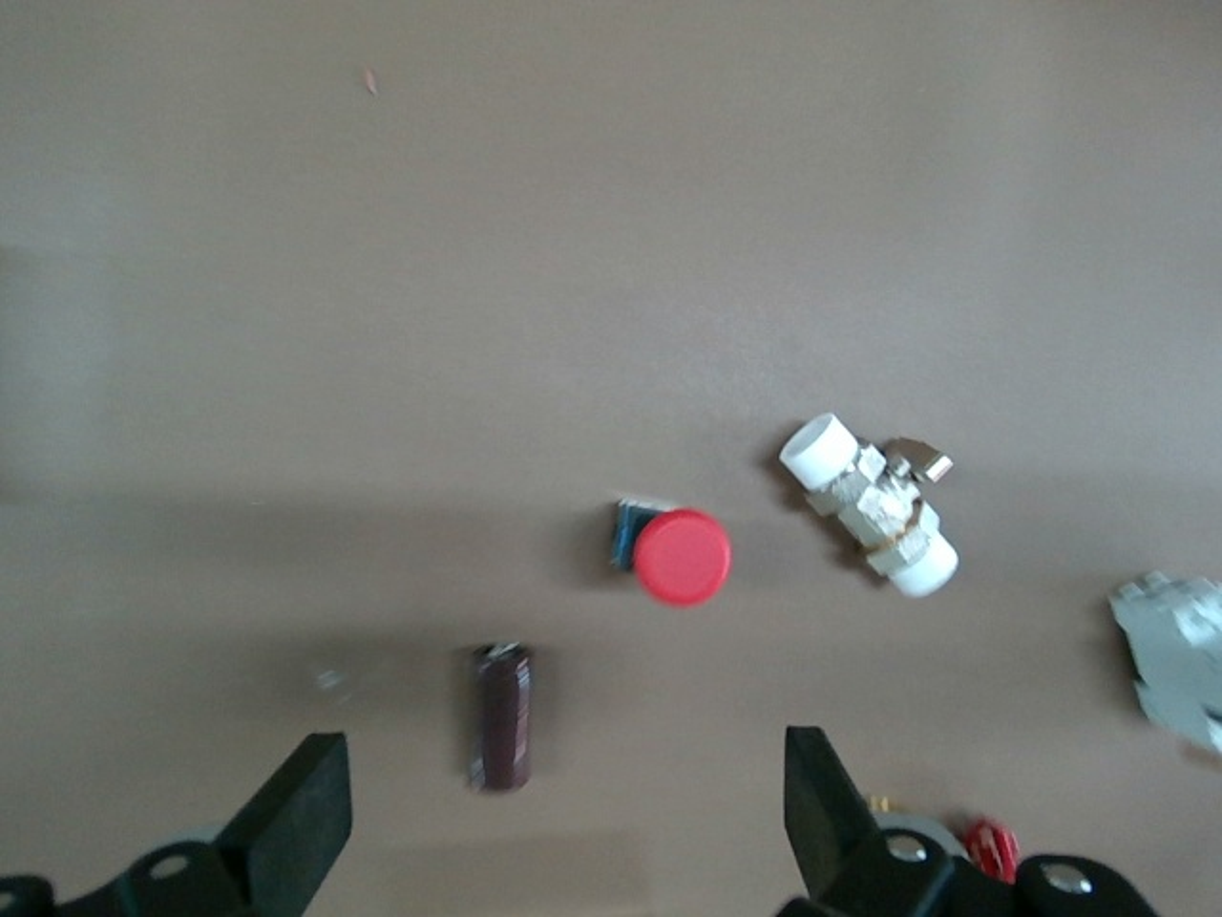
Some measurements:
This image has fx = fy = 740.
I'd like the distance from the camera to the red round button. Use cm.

~28.7 centimeters

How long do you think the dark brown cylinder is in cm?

~6.6 centimeters

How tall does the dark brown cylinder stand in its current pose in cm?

~2.1 centimeters

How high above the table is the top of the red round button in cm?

~7.6 centimeters

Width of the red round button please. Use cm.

~3.8 centimeters

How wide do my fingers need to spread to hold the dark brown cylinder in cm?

~2.4 centimeters

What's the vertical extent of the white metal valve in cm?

~4.2 centimeters

